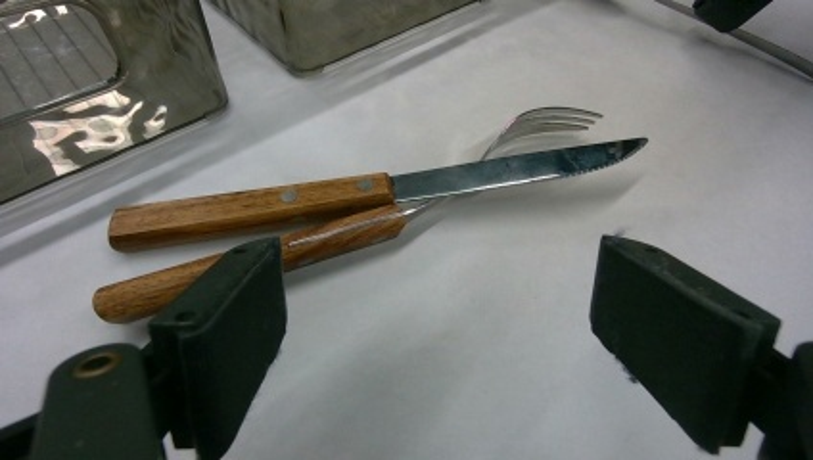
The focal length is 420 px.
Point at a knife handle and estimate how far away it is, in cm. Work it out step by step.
Pixel: (150, 225)
Edge pixels: (107, 232), (391, 188)
Apparent size = sqrt((391 - 107)**2 + (232 - 188)**2) = 287 px
Actual size ~ 9.8 cm
Distance = focal length * actual size / apparent size = 420 * 9.8 / 287 = 14.3 cm
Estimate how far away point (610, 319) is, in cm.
8.9
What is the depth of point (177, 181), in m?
0.166
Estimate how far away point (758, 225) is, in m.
0.177
